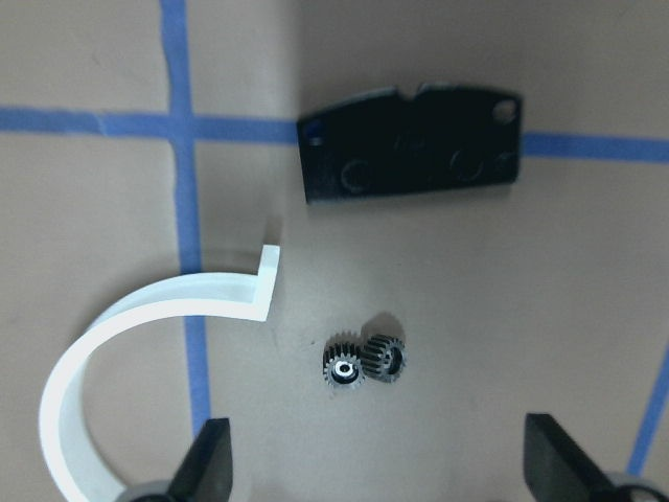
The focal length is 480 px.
When you look at this photo, can you tell me which of the two, the spot at pixel (627, 38) or the spot at pixel (254, 437), is positioned farther away from the camera that took it?
a. the spot at pixel (627, 38) b. the spot at pixel (254, 437)
Answer: b.
